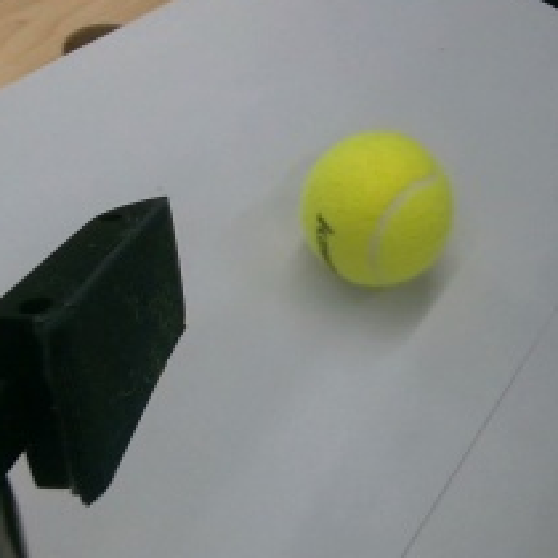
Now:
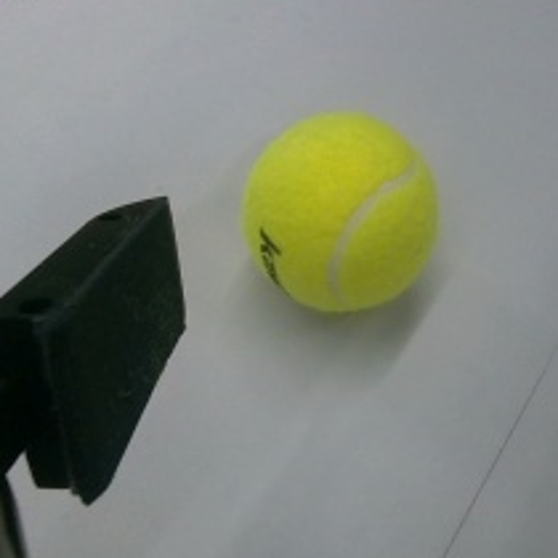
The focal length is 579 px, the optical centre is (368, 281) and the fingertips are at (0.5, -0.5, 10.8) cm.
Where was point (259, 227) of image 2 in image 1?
[316, 213]
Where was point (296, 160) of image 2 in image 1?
[348, 163]
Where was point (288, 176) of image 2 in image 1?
[342, 174]
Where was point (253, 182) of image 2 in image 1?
[313, 179]
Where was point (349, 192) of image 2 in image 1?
[388, 187]
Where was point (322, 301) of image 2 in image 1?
[362, 275]
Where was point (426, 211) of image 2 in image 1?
[445, 206]
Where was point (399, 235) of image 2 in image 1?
[425, 222]
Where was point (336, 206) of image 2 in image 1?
[378, 197]
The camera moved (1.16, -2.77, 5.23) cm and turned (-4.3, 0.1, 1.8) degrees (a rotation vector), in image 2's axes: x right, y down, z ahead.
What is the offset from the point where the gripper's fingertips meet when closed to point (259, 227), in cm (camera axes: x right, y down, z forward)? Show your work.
In image 1: (316, 213)
Lens distortion: small
Corrected for the turn = (316, 213) rotated by (4.3, -0.1, -1.8) degrees = (312, 170)
Shift in y = 170 − 227 = -57 px
Pixels from centre = 170 − 281 = -111 px
Depth = (focal length × move down − pixels from centre × move ahead) ÷ shift = (579 × (-2.77) − (-111) × 5.23) ÷ (-57) = (-1603.83 − (-580.53)) ÷ (-57) = -1023.3 ÷ (-57) = 18.0 cm
Right of the camera = (x − centre x) × depth ÷ focal length = (259 − 368) × 18.0 ÷ 579 = -3.4 cm
Down from the camera = (y − centre y) × depth ÷ focal length = (227 − 281) × 18.0 ÷ 579 = -1.7 cm
Offset = (right, down, depth) − fingertips = (-3.4, -1.7, 18.0) − (0.5, -0.5, 10.8) = (-3.9, -1.2, 7.2) cm
Would the fingertips close on that exact spot? no
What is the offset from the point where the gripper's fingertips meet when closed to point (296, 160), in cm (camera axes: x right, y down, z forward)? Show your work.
In image 1: (348, 163)
Lens distortion: small
Corrected for the turn = (348, 163) rotated by (4.3, -0.1, -1.8) degrees = (342, 118)
Shift in x = 342 − 296 = 46 px
Pixels from centre = 342 − 368 = -26 px
Depth = (focal length × move right − pixels from centre × move ahead) ÷ shift = (579 × 1.16 − (-26) × 5.23) ÷ 46 = (671.64 − (-135.98)) ÷ 46 = 807.62 ÷ 46 = 17.6 cm
Right of the camera = (x − centre x) × depth ÷ focal length = (296 − 368) × 17.6 ÷ 579 = -2.2 cm
Down from the camera = (y − centre y) × depth ÷ focal length = (160 − 281) × 17.6 ÷ 579 = -3.7 cm
Offset = (right, down, depth) − fingertips = (-2.2, -3.7, 17.6) − (0.5, -0.5, 10.8) = (-2.7, -3.2, 6.8) cm
Would the fingertips close on that exact spot? no
